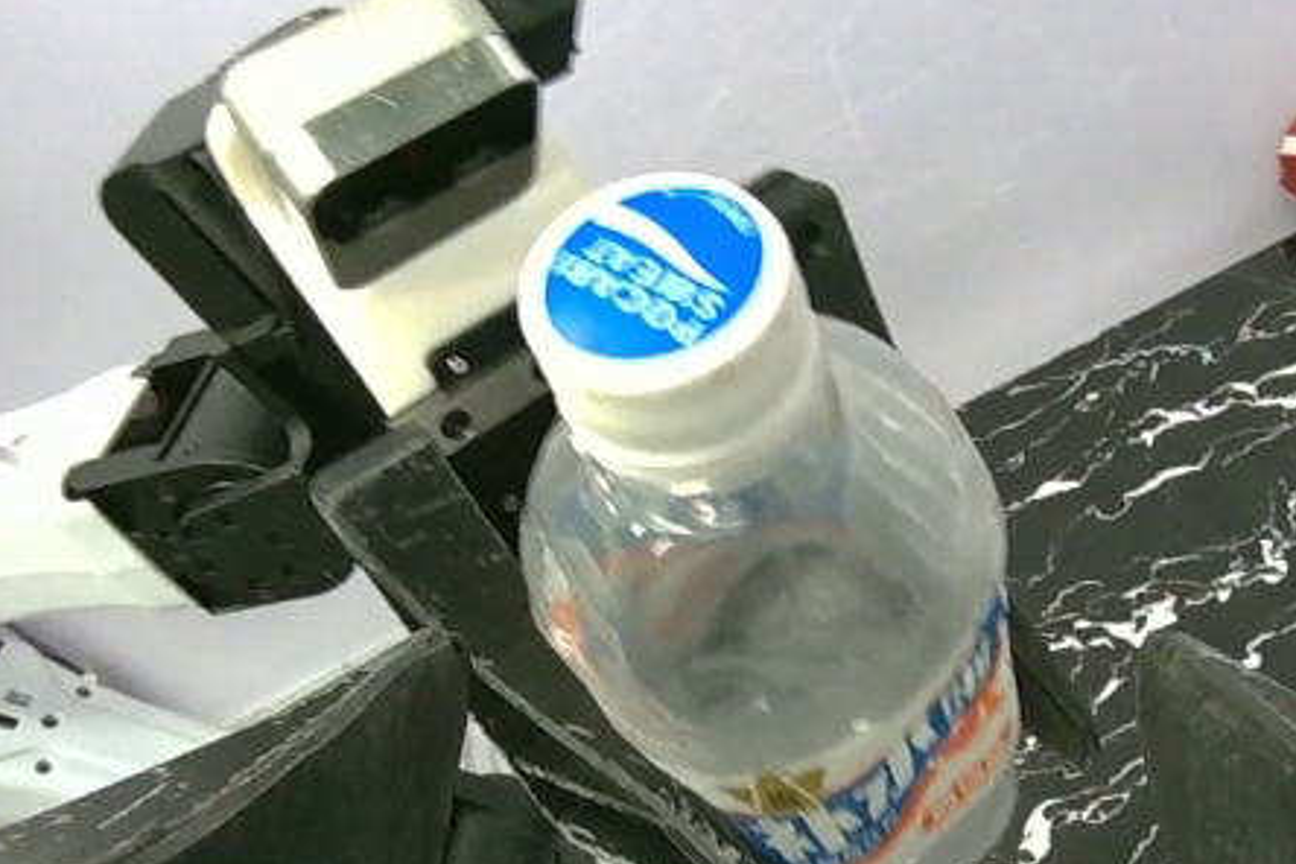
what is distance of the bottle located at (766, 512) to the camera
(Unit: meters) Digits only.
0.138

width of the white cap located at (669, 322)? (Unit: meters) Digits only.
0.029

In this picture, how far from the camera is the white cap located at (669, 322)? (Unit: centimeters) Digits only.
11.8

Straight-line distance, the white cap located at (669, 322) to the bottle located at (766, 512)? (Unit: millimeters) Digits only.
29

